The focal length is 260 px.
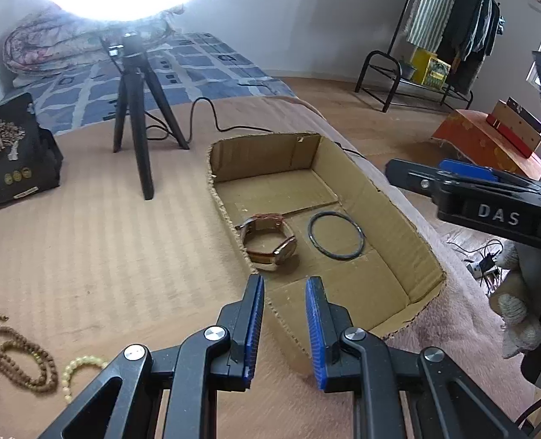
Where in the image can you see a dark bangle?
(336, 235)

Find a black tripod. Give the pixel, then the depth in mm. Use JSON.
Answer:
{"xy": [137, 117], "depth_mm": 267}

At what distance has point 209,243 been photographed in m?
0.28

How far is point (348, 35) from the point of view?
1566 mm

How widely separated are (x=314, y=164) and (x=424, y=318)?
260mm

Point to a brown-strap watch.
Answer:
[271, 243]

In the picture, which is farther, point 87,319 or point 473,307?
point 473,307

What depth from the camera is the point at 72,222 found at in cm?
25.8

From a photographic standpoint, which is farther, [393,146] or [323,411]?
[393,146]

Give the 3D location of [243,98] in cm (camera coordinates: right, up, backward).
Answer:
(-6.1, 26.2, -52.6)

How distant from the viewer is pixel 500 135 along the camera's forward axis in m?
1.12

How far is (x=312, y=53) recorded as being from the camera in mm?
1611

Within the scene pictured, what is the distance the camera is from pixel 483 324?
0.25 metres

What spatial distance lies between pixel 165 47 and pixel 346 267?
111.0 cm

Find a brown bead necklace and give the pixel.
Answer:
[4, 357]

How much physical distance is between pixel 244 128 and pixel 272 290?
0.31 metres

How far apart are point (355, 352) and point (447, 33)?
93.98 inches

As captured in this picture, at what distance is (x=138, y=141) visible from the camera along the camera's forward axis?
0.28m

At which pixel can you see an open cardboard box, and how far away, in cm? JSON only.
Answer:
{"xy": [389, 220], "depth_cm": 27.9}

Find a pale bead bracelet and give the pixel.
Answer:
[79, 372]

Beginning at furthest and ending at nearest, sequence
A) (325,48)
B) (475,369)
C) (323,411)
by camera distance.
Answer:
1. (325,48)
2. (475,369)
3. (323,411)

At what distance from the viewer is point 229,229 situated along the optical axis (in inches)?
9.02

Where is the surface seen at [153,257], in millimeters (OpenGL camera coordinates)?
(-123, -40, -254)
